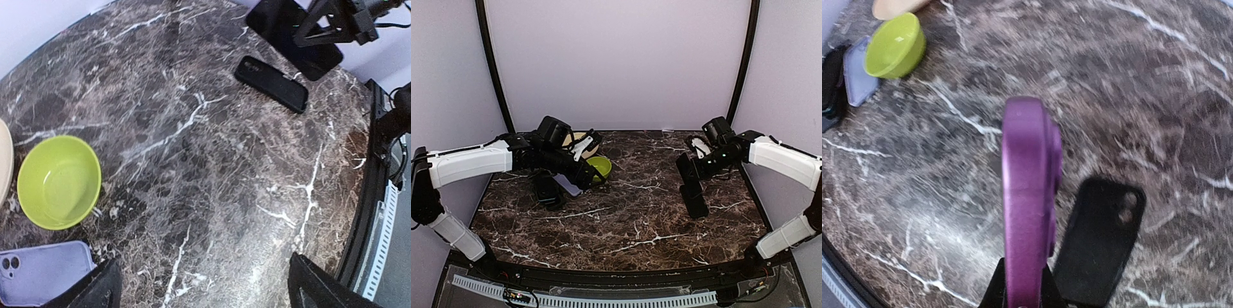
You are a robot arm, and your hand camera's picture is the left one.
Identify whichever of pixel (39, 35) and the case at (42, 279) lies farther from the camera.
pixel (39, 35)

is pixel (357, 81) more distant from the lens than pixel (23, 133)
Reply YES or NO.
YES

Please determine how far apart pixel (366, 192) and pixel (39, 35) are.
0.764 m

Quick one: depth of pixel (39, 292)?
0.191 m

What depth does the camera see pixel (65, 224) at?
0.203 m

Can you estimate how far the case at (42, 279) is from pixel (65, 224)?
0.097 m

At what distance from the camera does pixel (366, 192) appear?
0.341 m

